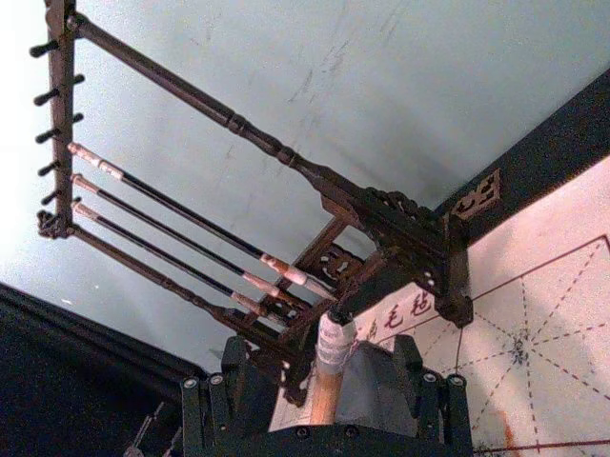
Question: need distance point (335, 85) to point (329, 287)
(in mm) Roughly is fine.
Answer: 184 millimeters

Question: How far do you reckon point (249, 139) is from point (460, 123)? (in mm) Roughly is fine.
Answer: 190 millimeters

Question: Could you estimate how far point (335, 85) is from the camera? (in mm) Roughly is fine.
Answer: 336 millimeters

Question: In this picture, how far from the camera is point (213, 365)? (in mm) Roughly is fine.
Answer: 969 millimeters

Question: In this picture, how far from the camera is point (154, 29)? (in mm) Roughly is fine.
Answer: 347 millimeters

